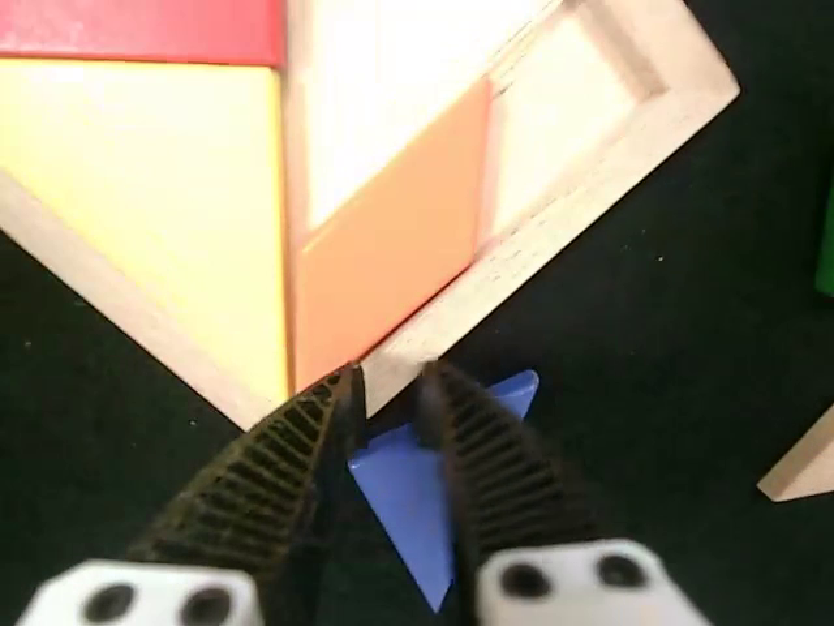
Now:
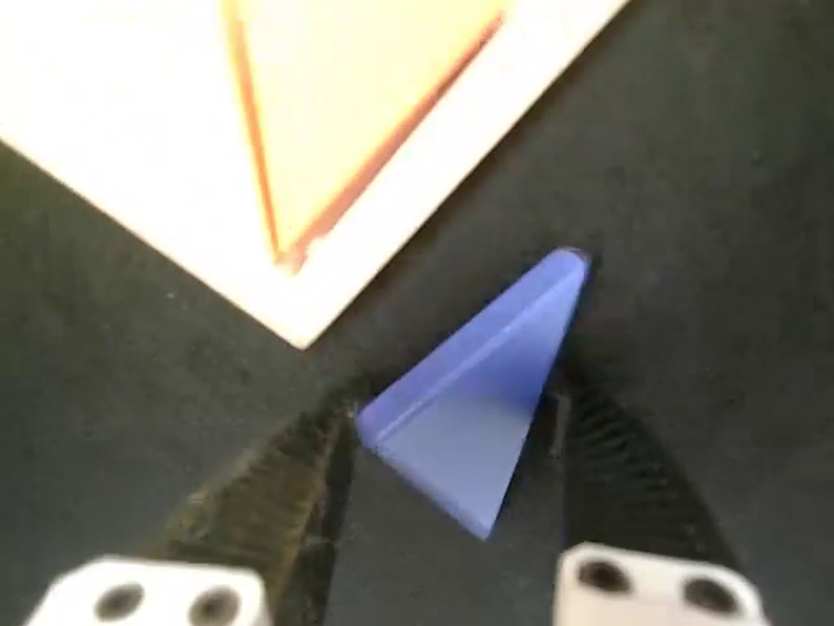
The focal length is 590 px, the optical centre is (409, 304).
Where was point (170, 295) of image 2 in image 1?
[193, 423]
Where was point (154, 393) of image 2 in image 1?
[161, 506]
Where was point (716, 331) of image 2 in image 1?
[605, 474]
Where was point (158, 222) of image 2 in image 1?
[203, 372]
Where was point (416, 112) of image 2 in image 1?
[404, 313]
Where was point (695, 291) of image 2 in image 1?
[589, 443]
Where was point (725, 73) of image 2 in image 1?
[604, 301]
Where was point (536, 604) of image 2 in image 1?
out of view
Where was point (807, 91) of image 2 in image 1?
[657, 316]
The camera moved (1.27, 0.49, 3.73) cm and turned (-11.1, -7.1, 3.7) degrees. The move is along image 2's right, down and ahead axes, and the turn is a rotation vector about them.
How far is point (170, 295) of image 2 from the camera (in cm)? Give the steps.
Same point in image 1: (193, 423)
Lens distortion: small
With the camera's turn undone = (193, 423) rotated by (11.1, 7.1, -3.7) degrees = (280, 316)
Parallax in x = 280 - 170 = 110 px
Pixels from centre = 280 - 409 = -129 px
Depth = (focal length * move right - pixels from centre * move ahead) / parallax = (590 * 1.27 - (-129) * 3.73) / 110 = (749.3 - (-481.17)) / 110 = 1230.47 / 110 = 11.2 cm
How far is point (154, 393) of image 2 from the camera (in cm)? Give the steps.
Same point in image 1: (161, 506)
Lens distortion: small
With the camera's turn undone = (161, 506) rotated by (11.1, 7.1, -3.7) degrees = (261, 391)
Parallax in x = 261 - 154 = 107 px
Pixels from centre = 261 - 409 = -148 px
Depth = (focal length * move right - pixels from centre * move ahead) / parallax = (590 * 1.27 - (-148) * 3.73) / 107 = (749.3 - (-552.04)) / 107 = 1301.34 / 107 = 12.2 cm
